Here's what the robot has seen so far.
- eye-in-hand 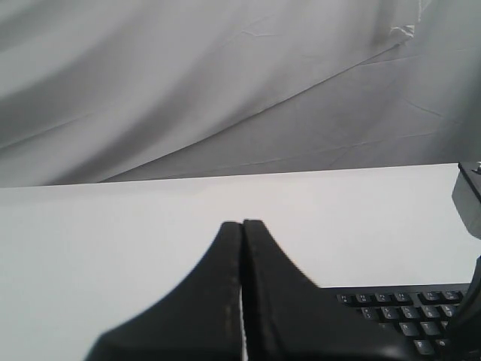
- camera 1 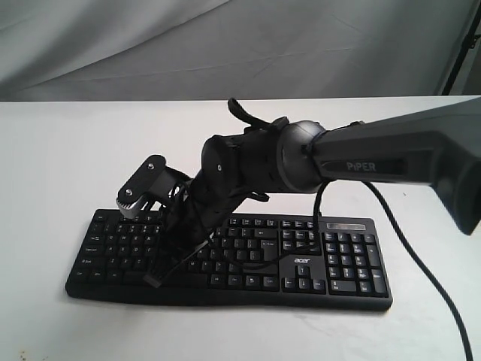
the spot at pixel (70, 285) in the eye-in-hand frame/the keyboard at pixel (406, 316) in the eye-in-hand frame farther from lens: the spot at pixel (70, 285) in the eye-in-hand frame
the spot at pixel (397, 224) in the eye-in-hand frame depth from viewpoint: 341 millimeters
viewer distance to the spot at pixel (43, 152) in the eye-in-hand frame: 762 millimeters
